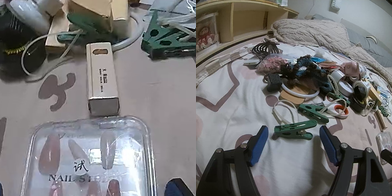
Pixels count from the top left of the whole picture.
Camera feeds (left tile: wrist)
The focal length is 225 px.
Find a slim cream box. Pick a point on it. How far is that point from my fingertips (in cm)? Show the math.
Where the fingertips would meet: at (86, 182), depth: about 12.9 cm
Slim cream box: at (103, 77), depth: about 14.3 cm
Forward = object depth - fingertip depth = 14.3 - 12.9 = 1.4 cm
Right of the fingertips: about 1.1 cm
Down from the fingertips: about -6.4 cm
Total distance = sqrt(forward^2 + right^2 + down^2) = sqrt(1.4^2 + 1.1^2 + (-6.4)^2) = 6.6 cm
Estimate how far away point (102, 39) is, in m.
0.181
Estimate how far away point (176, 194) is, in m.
0.096
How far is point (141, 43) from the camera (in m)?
0.181
